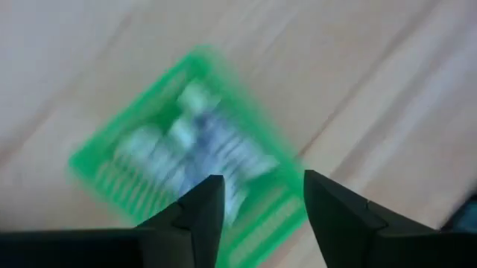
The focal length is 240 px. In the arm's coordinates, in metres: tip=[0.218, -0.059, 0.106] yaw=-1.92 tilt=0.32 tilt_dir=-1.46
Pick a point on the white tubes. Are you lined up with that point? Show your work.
White tubes: at (190, 150)
Going straight down, the gripper lands at: (218, 134)
Error right in the image ≈ -0.023 m
Error up in the image ≈ -0.012 m
Image right, in the arm's axes = (cos(yaw), sin(yaw)) = (cos(-1.92), sin(-1.92)) = (-0.342, -0.940)
Image up, in the arm's axes = (-sin(yaw), cos(yaw)) = (0.940, -0.342)
Move = error right × image right + error up × image up = -0.023 × (-0.342, -0.940) + (-0.012) × (0.940, -0.342) = (-0.003, 0.026) m
New position = tip + move = (0.218, -0.059) + (-0.003, 0.026) = (0.215, -0.033) m
Length of the move = √((-0.003)² + 0.026²) = 0.026 m
Lined up (within 0.02 m)? 0.026 ≥ 0.02, so no
